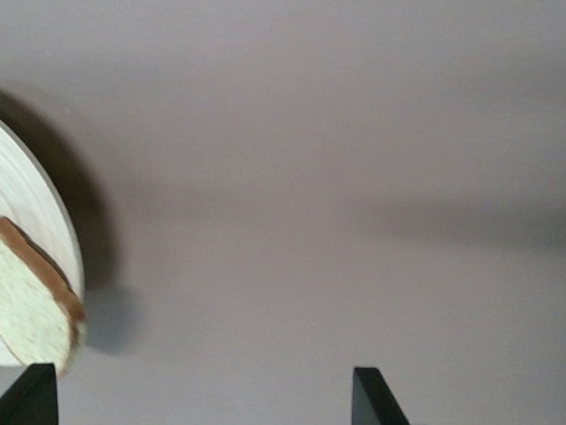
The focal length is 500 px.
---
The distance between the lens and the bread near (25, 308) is 17.5 in.
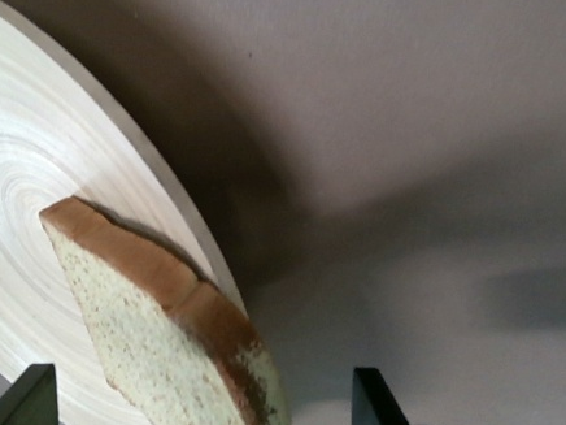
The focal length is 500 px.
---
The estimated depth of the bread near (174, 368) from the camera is 7.3 in.
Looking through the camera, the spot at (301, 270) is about 8.3 in away.
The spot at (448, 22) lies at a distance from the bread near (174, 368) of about 5.7 in.
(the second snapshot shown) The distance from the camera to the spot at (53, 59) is 5.9 in.
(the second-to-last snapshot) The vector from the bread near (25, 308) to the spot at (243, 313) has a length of 7.9 in.
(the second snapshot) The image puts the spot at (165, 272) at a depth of 6.9 in.
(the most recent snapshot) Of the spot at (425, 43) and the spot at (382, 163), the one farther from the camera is the spot at (382, 163).
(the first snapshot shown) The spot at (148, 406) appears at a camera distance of 20.9 in.
